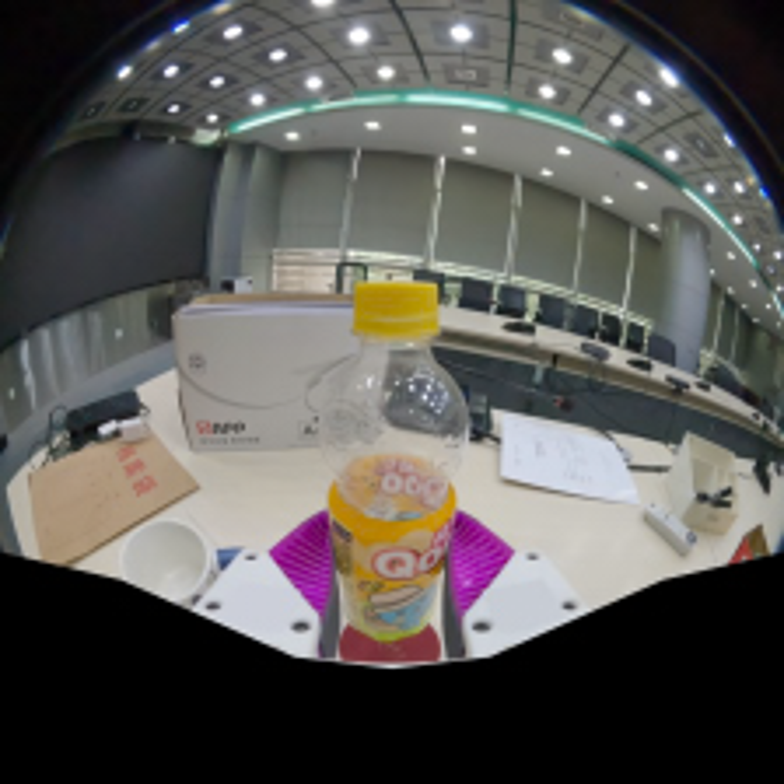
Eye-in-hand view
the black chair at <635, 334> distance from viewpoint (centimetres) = 463.6
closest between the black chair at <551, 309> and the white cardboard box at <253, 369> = white cardboard box
